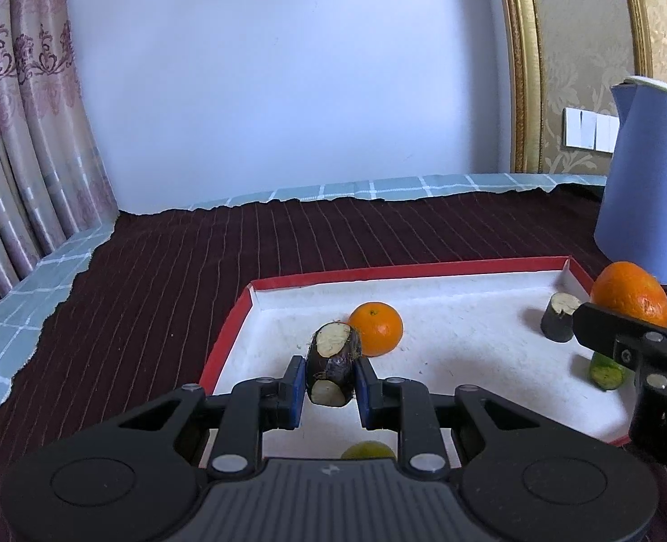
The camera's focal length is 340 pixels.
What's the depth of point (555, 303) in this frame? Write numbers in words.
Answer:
Twenty-three centimetres
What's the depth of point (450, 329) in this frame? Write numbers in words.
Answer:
Twenty-six centimetres
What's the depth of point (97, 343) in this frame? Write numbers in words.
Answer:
Thirty centimetres
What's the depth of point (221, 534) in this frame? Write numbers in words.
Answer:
Four centimetres
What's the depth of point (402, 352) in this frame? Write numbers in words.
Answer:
Twenty-five centimetres
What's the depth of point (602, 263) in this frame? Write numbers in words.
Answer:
Thirty-one centimetres
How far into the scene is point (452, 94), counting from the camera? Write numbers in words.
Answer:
Sixty-eight centimetres
